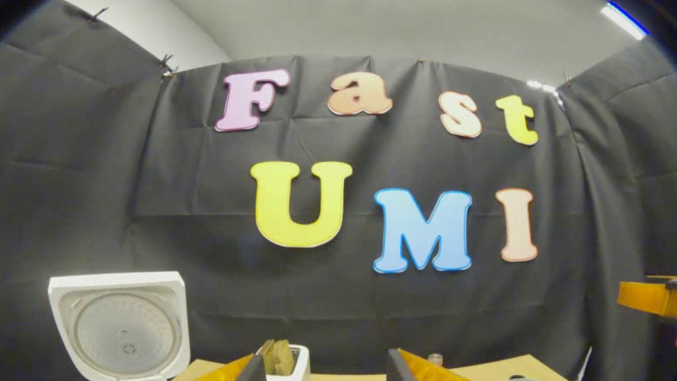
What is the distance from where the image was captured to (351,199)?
3.040 ft

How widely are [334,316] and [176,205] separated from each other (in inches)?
28.89

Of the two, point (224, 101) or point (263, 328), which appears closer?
point (263, 328)

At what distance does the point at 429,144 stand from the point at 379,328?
0.776 meters

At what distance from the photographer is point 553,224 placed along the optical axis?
867mm

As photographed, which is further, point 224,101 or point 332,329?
point 224,101

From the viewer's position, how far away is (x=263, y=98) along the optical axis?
1031 millimetres

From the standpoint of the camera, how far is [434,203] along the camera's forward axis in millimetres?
931

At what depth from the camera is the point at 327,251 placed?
34.68 inches

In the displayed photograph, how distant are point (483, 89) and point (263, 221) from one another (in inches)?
44.79

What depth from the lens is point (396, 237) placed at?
89.4 centimetres

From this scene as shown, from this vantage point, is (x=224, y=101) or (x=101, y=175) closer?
(x=101, y=175)

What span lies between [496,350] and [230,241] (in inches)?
44.25

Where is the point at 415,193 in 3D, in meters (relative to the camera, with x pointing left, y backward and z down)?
(-0.267, -0.935, 0.004)

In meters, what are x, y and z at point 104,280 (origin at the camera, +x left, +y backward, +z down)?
(0.371, -0.294, 0.141)

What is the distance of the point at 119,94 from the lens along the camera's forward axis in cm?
80.0

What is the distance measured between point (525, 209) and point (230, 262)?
112.9 centimetres

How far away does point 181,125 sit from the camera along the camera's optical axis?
0.988 metres

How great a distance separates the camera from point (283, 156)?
0.965m

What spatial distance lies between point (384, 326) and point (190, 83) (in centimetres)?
140.5

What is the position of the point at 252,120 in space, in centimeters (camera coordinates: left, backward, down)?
(32.6, -100.7, -31.9)
